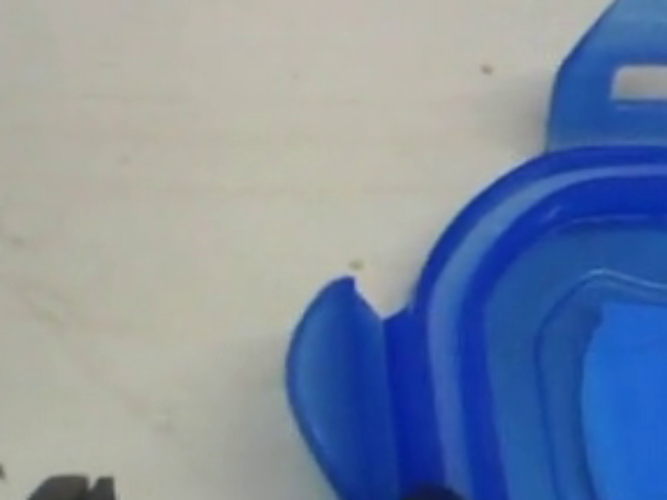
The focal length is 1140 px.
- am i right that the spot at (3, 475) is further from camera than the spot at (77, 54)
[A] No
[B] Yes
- [A]
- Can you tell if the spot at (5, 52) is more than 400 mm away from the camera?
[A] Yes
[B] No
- [B]
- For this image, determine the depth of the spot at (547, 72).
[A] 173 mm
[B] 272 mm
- [A]
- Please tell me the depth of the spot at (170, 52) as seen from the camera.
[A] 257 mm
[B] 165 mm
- [B]
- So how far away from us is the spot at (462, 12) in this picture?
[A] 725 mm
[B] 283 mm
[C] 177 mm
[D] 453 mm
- [C]
